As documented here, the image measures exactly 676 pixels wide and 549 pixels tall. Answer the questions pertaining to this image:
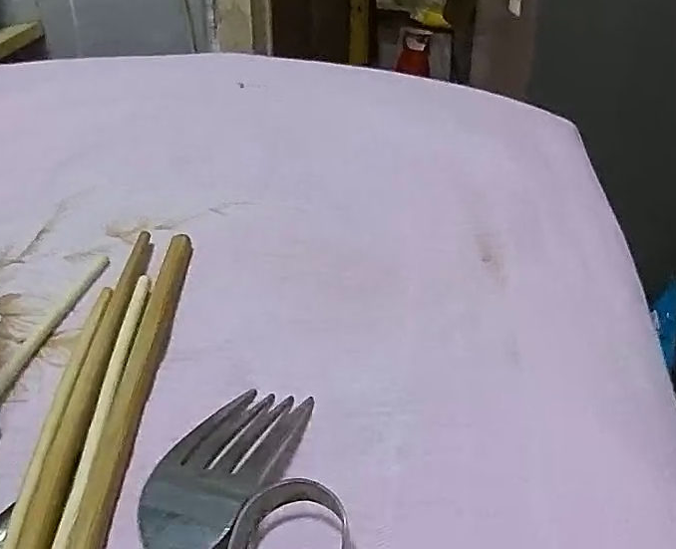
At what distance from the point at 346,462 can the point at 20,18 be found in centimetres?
70.3

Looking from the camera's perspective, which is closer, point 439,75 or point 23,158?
point 23,158

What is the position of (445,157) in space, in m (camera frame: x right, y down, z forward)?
(0.051, -0.057, 0.290)

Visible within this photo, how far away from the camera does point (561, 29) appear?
2.877 feet

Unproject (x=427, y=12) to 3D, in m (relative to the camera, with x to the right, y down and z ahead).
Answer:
(0.265, -0.767, 1.648)

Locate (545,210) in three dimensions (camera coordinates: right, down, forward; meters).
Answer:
(0.090, -0.031, 0.258)

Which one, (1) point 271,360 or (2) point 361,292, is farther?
(2) point 361,292

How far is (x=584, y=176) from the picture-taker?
0.985 ft

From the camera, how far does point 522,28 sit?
0.941 metres

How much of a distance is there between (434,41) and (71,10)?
109.9 cm

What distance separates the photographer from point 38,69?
1.344 ft

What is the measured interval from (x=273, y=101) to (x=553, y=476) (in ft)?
0.833

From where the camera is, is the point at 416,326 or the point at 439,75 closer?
the point at 416,326

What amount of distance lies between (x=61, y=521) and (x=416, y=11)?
1.799 meters

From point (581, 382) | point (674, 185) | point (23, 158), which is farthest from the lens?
point (674, 185)

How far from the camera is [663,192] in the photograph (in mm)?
1006

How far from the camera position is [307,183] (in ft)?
0.857

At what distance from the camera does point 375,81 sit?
0.367 meters

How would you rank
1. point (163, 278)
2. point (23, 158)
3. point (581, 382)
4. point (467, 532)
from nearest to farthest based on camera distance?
point (467, 532)
point (581, 382)
point (163, 278)
point (23, 158)

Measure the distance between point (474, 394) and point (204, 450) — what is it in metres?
0.076

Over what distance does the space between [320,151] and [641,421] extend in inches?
7.28

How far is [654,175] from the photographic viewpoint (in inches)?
39.08

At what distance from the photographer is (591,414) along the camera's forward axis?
0.534ft
